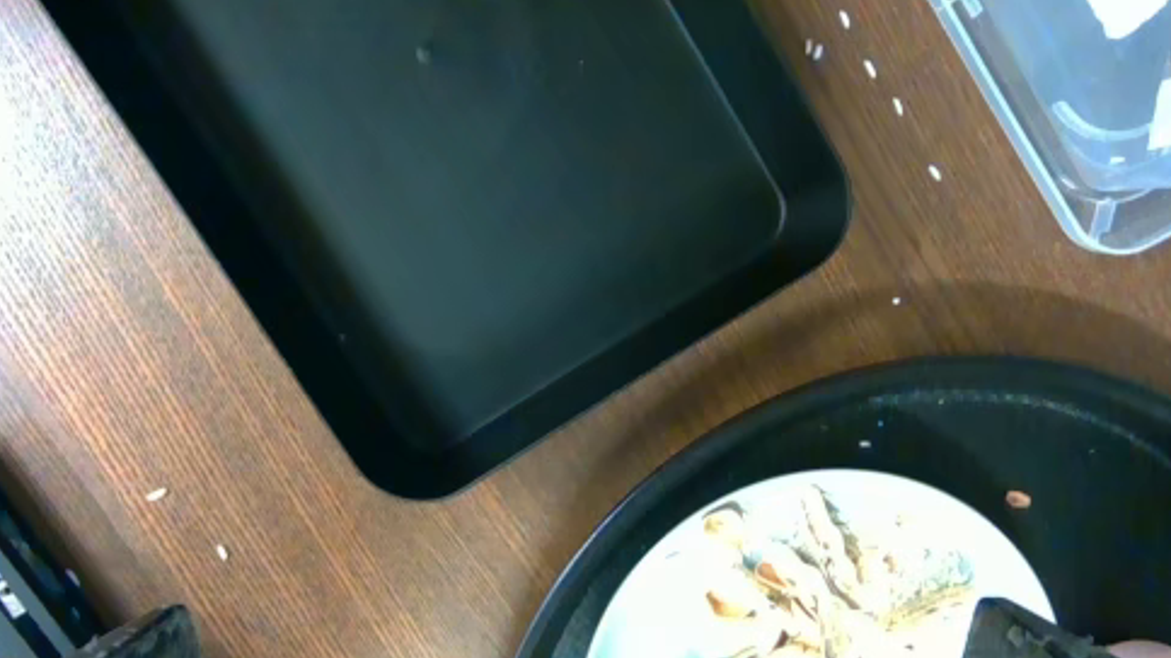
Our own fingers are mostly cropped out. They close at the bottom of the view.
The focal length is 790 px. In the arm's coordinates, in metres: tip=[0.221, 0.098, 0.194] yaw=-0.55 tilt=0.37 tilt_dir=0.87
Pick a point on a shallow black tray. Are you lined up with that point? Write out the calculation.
Shallow black tray: at (1155, 533)
Where the gripper would land: (556, 416)
Gap right in the picture ≈ 0.242 m
Gap up in the picture ≈ -0.051 m
Picture right, in the arm's axes = (cos(yaw), sin(yaw)) = (cos(-0.55), sin(-0.55)) = (0.853, -0.523)
Picture up, in the arm's axes = (-sin(yaw), cos(yaw)) = (0.523, 0.853)
Move = gap right × picture right + gap up × picture up = 0.242 × (0.853, -0.523) + (-0.051) × (0.523, 0.853) = (0.180, -0.170) m
Goal = tip + move = (0.221, 0.098) + (0.180, -0.170) = (0.401, -0.072) m
Length of the move = √(0.180² + (-0.170)²) = 0.248 m
Lined up (within 0.02 m)? 0.248 ≥ 0.02, so no
